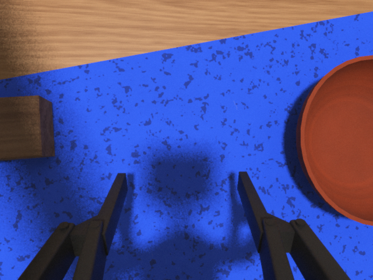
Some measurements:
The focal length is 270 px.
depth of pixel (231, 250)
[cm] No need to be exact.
It's about 22 cm away.

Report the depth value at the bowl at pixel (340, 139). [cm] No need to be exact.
About 23 cm from the camera.

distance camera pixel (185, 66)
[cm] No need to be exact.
The depth is 22 cm.

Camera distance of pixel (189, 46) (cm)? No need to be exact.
22 cm or so.

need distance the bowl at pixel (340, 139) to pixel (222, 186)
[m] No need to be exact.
I'd say 0.11 m.

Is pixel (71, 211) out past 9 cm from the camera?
yes

